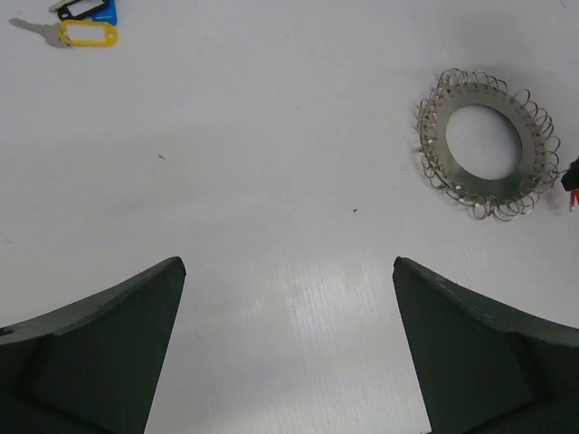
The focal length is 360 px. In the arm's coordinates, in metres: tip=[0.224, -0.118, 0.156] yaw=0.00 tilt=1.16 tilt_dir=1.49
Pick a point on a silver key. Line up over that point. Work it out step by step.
Silver key: at (49, 32)
Where the gripper would land: (259, 290)
Gap right in the picture ≈ -0.193 m
Gap up in the picture ≈ 0.224 m
Picture right, in the arm's axes = (cos(yaw), sin(yaw)) = (cos(0.00), sin(0.00)) = (1.000, 0.000)
Picture up, in the arm's axes = (-sin(yaw), cos(yaw)) = (0.000, 1.000)
Move = gap right × picture right + gap up × picture up = -0.193 × (1.000, 0.000) + 0.224 × (0.000, 1.000) = (-0.193, 0.224) m
New position = tip + move = (0.224, -0.118) + (-0.193, 0.224) = (0.031, 0.106) m
Distance to move = √((-0.193)² + 0.224²) = 0.296 m
Lined up already (within 0.02 m)? 0.296 ≥ 0.02, so no
